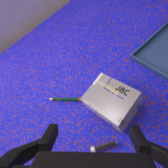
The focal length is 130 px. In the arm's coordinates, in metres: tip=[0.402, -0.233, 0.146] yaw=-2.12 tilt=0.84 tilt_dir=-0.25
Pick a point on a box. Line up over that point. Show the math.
Box: at (112, 101)
Where the gripper would land if lowered straight down: (112, 143)
Gap right in the image ≈ 0.011 m
Gap up in the image ≈ 0.056 m
Image right, in the arm's axes = (cos(yaw), sin(yaw)) = (cos(-2.12), sin(-2.12)) = (-0.522, -0.853)
Image up, in the arm's axes = (-sin(yaw), cos(yaw)) = (0.853, -0.522)
Move = gap right · image right + gap up · image up = 0.011 · (-0.522, -0.853) + 0.056 · (0.853, -0.522) = (0.042, -0.039) m
Target = tip + move = (0.402, -0.233) + (0.042, -0.039) = (0.444, -0.272) m
Distance to move = √(0.042² + (-0.039)²) = 0.057 m
Already lined up (within 0.02 m)? 0.057 ≥ 0.02, so no
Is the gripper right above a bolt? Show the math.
Bolt: at (103, 146)
Where the gripper would land if lowered straight down: (112, 143)
Gap right in the image ≈ -0.016 m
Gap up in the image ≈ -0.005 m
Image right, in the arm's axes = (cos(yaw), sin(yaw)) = (cos(-2.12), sin(-2.12)) = (-0.522, -0.853)
Image up, in the arm's axes = (-sin(yaw), cos(yaw)) = (0.853, -0.522)
Move = gap right · image right + gap up · image up = -0.016 · (-0.522, -0.853) + (-0.005) · (0.853, -0.522) = (0.004, 0.016) m
Target = tip + move = (0.402, -0.233) + (0.004, 0.016) = (0.406, -0.217) m
Distance to move = √(0.004² + 0.016²) = 0.016 m
Lined up (within 0.02 m)? 0.016 < 0.02, so yes
